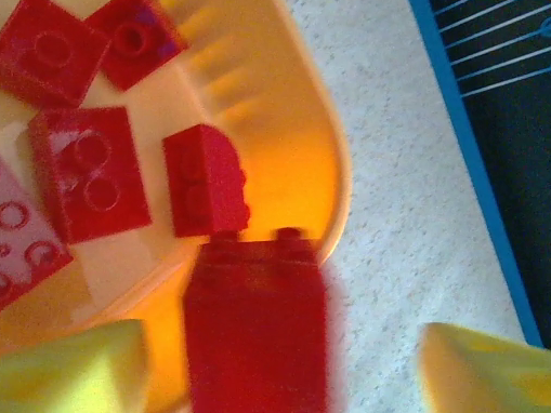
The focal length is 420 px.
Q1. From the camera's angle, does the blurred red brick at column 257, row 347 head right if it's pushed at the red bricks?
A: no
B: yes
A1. A

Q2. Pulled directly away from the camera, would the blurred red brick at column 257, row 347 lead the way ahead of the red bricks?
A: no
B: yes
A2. A

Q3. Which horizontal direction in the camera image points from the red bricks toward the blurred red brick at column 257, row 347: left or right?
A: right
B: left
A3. A

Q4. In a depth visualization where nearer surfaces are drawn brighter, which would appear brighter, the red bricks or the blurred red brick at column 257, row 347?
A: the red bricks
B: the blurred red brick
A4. B

